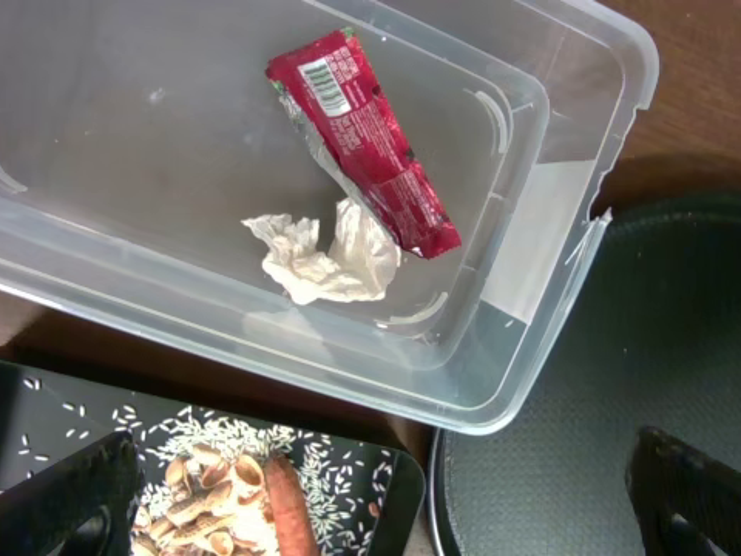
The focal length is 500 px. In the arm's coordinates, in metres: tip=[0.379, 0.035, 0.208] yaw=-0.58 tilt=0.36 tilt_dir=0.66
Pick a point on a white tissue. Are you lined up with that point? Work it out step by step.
White tissue: pixel (345, 277)
Where the gripper would land: (347, 302)
Offset right in the picture ~ -0.001 m
Offset up in the picture ~ 0.014 m
Picture right, in the arm's axes = (cos(yaw), sin(yaw)) = (cos(-0.58), sin(-0.58)) = (0.836, -0.548)
Picture up, in the arm's axes = (-sin(yaw), cos(yaw)) = (0.548, 0.836)
Move = offset right * picture right + offset up * picture up = -0.001 * (0.836, -0.548) + 0.014 * (0.548, 0.836) = (0.007, 0.012) m
Goal = tip + move = (0.379, 0.035) + (0.007, 0.012) = (0.386, 0.047) m
Distance to move = sqrt(0.007**2 + 0.012**2) = 0.014 m
Lined up (within 0.02 m)? 0.014 < 0.02, so yes
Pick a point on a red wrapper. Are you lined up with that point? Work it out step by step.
Red wrapper: pixel (323, 77)
Where the gripper would land: (347, 302)
Offset right in the picture ~ -0.012 m
Offset up in the picture ~ 0.120 m
Picture right, in the arm's axes = (cos(yaw), sin(yaw)) = (cos(-0.58), sin(-0.58)) = (0.836, -0.548)
Picture up, in the arm's axes = (-sin(yaw), cos(yaw)) = (0.548, 0.836)
Move = offset right * picture right + offset up * picture up = -0.012 * (0.836, -0.548) + 0.120 * (0.548, 0.836) = (0.056, 0.107) m
Goal = tip + move = (0.379, 0.035) + (0.056, 0.107) = (0.435, 0.142) m
Distance to move = sqrt(0.056**2 + 0.107**2) = 0.121 m
Lined up (within 0.02 m)? 0.121 >= 0.02, so no
